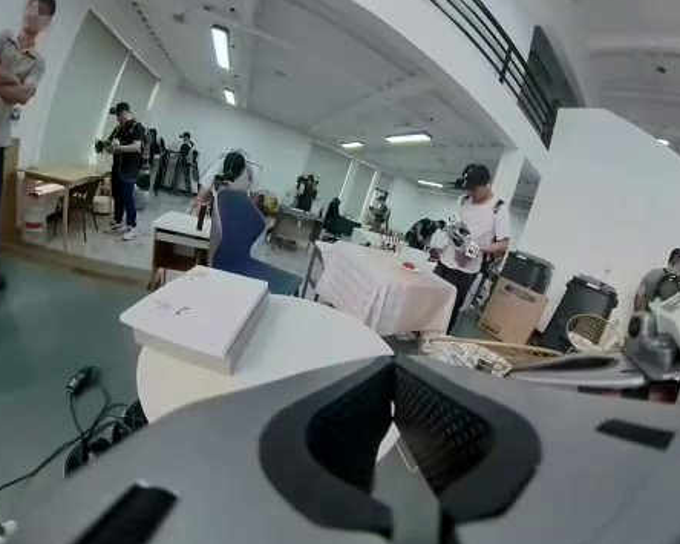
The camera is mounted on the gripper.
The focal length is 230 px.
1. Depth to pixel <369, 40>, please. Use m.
1.69
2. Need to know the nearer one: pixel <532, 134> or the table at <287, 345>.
table at <287, 345>
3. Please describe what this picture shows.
The picture shows a large, bright indoor workspace where several people, some wearing dark caps, stand among tables and chairs, with a grey and black device in the foreground.
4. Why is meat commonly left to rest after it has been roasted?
Resting allows the meat to retain more of its juices when it is carved.
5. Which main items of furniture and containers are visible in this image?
Tables, chairs, a white box, a cardboard box and black bins.
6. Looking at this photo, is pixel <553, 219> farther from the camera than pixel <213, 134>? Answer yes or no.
no
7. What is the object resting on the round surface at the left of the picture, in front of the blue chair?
It is a flat white box.
